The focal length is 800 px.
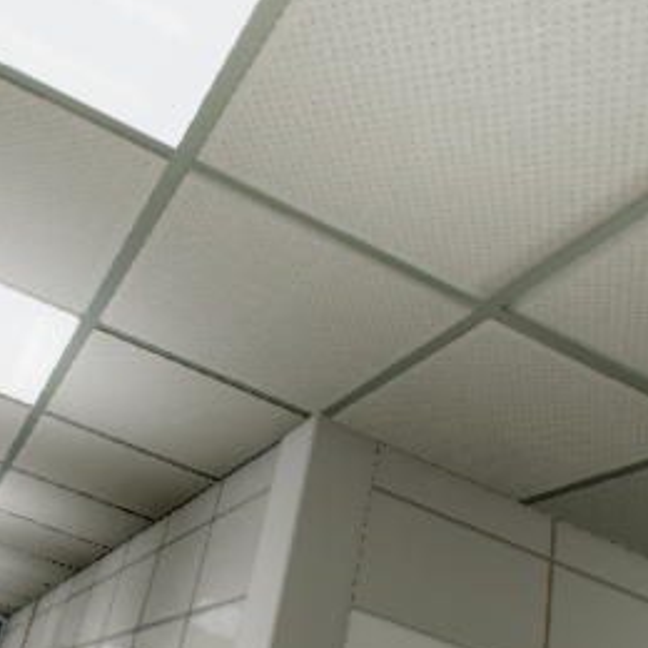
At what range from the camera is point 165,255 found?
2506 mm

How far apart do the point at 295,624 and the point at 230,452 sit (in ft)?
3.51

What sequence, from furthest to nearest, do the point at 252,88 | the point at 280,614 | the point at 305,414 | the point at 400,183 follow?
1. the point at 305,414
2. the point at 280,614
3. the point at 400,183
4. the point at 252,88

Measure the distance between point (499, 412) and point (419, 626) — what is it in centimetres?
89

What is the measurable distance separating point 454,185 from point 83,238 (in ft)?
3.76

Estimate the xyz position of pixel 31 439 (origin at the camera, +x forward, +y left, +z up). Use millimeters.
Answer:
(4009, 1566, -620)

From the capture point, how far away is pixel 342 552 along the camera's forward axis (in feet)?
9.87

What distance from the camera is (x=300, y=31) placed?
1.80m

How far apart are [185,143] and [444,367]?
1.18 meters

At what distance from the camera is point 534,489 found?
3.43 meters

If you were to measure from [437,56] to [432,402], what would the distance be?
1.46 meters

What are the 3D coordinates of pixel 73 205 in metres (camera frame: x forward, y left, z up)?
(2.37, 0.77, 0.35)

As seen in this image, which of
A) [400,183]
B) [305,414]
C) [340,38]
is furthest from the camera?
[305,414]

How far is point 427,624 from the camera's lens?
122 inches

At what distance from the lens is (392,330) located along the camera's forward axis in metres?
2.65

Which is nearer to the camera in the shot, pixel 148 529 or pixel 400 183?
pixel 400 183

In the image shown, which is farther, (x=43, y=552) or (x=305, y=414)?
(x=43, y=552)

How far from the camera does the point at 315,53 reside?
1.84m

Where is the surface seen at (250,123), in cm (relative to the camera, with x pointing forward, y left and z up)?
(202, 20, 48)

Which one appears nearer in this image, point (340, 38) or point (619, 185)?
point (340, 38)

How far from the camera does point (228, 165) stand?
2149mm

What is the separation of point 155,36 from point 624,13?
94 cm

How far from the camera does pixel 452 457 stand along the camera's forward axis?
3.32 m
